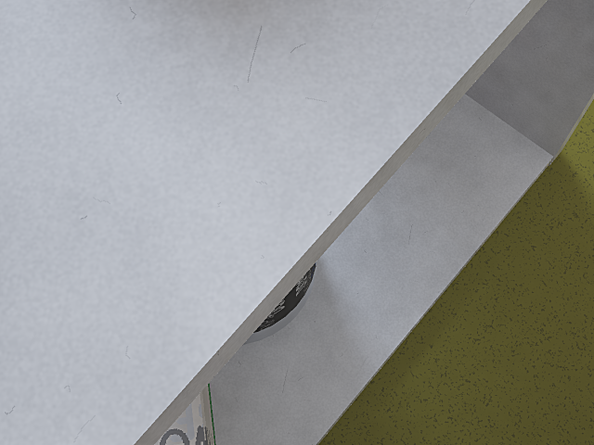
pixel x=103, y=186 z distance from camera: 4.9in
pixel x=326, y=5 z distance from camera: 5.3in
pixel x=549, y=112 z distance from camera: 14.7in
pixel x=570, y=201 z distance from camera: 15.7in
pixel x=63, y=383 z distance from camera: 4.5in
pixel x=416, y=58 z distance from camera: 5.2in
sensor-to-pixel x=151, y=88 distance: 5.1in
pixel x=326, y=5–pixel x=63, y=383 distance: 2.6in
